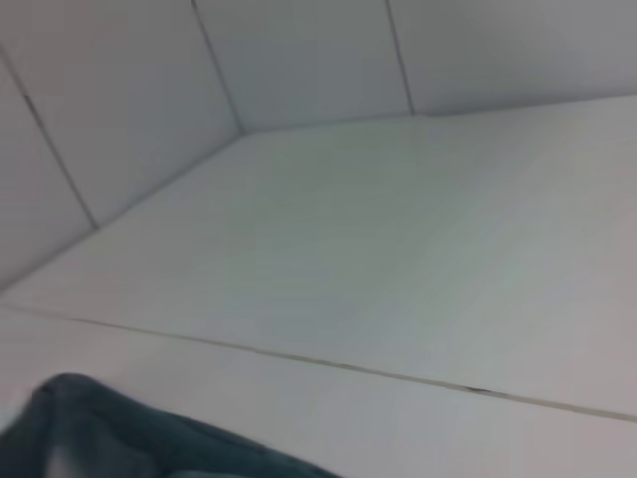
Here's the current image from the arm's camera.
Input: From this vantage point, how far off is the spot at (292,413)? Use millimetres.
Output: Approx. 438 millimetres
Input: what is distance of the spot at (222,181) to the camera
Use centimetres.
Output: Approx. 99.6 centimetres
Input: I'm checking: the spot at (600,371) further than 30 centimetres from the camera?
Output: Yes
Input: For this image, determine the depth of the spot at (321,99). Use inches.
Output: Approx. 40.9 inches
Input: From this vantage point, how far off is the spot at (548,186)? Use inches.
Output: Approx. 24.8 inches
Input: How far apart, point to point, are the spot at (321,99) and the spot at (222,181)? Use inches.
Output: Approx. 8.8 inches
